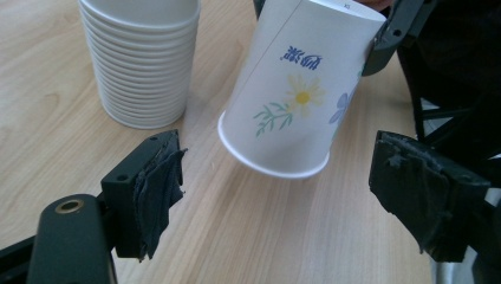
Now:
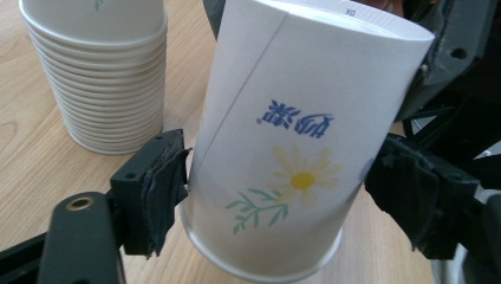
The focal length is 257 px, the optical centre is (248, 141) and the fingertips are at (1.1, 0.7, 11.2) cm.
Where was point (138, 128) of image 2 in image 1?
[166, 105]
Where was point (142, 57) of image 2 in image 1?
[177, 40]
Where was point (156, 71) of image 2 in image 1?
[187, 53]
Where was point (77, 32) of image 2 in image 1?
[123, 14]
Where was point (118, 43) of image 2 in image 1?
[158, 26]
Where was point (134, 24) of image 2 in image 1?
[173, 9]
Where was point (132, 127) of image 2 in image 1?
[162, 104]
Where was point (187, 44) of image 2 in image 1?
[210, 30]
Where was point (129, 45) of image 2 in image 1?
[167, 28]
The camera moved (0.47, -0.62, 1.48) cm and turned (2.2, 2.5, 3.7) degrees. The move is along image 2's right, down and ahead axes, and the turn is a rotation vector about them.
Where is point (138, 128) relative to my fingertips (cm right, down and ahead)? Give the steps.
Match in image 1: (166, 105)
Lens distortion: small
Corrected for the turn = (166, 105) rotated by (-2.2, -2.5, -3.7) degrees = (152, 120)
Parallax in x = 152 - 138 = 14 px
Pixels from centre = 152 - 248 = -96 px
Depth = (focal length × move right - pixels from centre × move ahead) / parallax = (257 × 0.47 - (-96) × 1.48) / 14 = (120.79 - (-142.08)) / 14 = 262.87 / 14 = 18.8 cm
Right of the camera = (x - centre x) × depth / focal length = (138 - 248) × 18.8 / 257 = -8.0 cm
Down from the camera = (y - centre y) × depth / focal length = (128 - 141) × 18.8 / 257 = -1.0 cm
Offset = (right, down, depth) - fingertips = (-8.0, -1.0, 18.8) - (1.1, 0.7, 11.2) = (-9.1, -1.7, 7.6) cm
Would the fingertips close on that exact spot? no
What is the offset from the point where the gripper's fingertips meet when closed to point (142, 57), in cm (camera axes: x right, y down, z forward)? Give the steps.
Match in image 1: (177, 40)
Lens distortion: small
Corrected for the turn = (177, 40) rotated by (-2.2, -2.5, -3.7) degrees = (160, 55)
Parallax in x = 160 - 142 = 18 px
Pixels from centre = 160 - 248 = -88 px
Depth = (focal length × move right - pixels from centre × move ahead) / parallax = (257 × 0.47 - (-88) × 1.48) / 18 = (120.79 - (-130.24)) / 18 = 251.03 / 18 = 13.9 cm
Right of the camera = (x - centre x) × depth / focal length = (142 - 248) × 13.9 / 257 = -5.7 cm
Down from the camera = (y - centre y) × depth / focal length = (57 - 141) × 13.9 / 257 = -4.5 cm
Offset = (right, down, depth) - fingertips = (-5.7, -4.5, 13.9) - (1.1, 0.7, 11.2) = (-6.8, -5.2, 2.7) cm
Would the fingertips close on that exact spot? no
